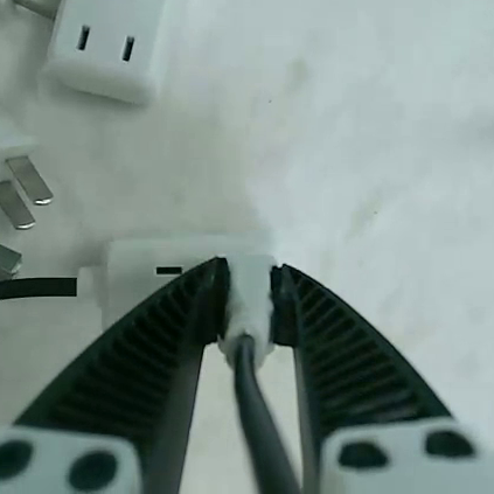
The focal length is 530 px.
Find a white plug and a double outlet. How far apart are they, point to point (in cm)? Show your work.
White plug: pixel (249, 305), depth ≈ 12.3 cm
Double outlet: pixel (118, 9), depth ≈ 13.5 cm
Gap in the image plane ≈ 8.1 cm
Depth gap = 13.5 - 12.3 = 1.2 cm
Distance = sqrt(gap in the image plane^2 + depth gap^2) = sqrt(8.1^2 + 1.2^2) = 8.2 cm
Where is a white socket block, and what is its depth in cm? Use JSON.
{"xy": [153, 275], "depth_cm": 15.1}
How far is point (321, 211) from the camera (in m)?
0.161
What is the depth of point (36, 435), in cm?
7.6
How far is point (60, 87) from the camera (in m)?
0.153
